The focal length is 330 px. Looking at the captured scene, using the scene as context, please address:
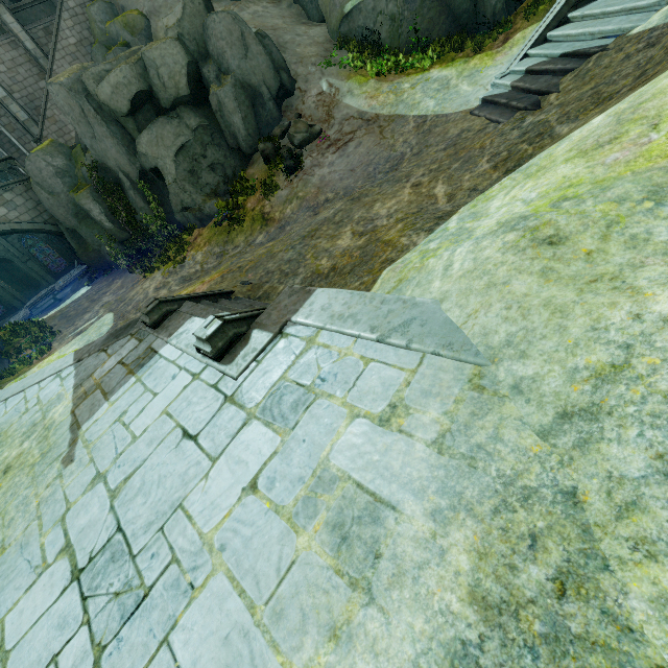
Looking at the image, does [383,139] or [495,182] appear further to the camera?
[383,139]

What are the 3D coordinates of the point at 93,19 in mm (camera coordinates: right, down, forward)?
(-13911, -18196, 19312)

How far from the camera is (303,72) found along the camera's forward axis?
15148 millimetres

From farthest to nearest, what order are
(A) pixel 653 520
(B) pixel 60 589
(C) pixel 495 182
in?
(C) pixel 495 182 > (B) pixel 60 589 > (A) pixel 653 520

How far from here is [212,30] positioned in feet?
43.6

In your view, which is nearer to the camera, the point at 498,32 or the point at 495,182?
the point at 495,182

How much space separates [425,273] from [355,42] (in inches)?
660

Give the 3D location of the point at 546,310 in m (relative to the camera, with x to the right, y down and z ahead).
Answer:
(1.69, -0.19, 2.66)

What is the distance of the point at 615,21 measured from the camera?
7.29 meters

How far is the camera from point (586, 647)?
1567 mm

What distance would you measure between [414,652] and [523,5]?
18.2 meters

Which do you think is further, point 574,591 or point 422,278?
point 422,278

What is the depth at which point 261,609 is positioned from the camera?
2340 millimetres

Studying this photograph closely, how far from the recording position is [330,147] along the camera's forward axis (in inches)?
529

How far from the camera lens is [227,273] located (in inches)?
398

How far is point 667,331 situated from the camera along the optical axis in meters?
2.04

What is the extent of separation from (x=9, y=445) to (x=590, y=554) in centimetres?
895

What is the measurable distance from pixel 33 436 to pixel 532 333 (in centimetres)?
818

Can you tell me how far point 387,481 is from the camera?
255cm

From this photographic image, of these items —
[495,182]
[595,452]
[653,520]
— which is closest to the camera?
[653,520]

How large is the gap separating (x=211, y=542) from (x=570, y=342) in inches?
130

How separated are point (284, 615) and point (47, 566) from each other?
10.5 ft

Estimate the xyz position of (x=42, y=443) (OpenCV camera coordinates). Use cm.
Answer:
(-508, 190, 582)
